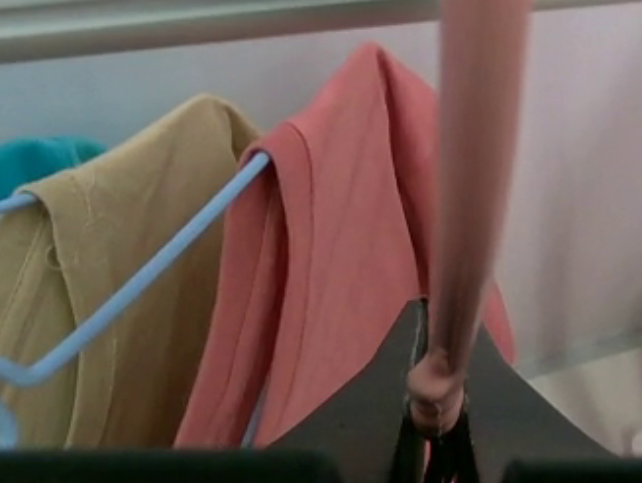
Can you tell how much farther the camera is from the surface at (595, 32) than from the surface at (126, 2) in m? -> By about 0.333 m.
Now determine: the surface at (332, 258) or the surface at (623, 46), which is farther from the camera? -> The surface at (623, 46) is the farther one.
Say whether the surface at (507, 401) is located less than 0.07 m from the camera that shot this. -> No.
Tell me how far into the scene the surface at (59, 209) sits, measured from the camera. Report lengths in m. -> Looks like 0.264 m.
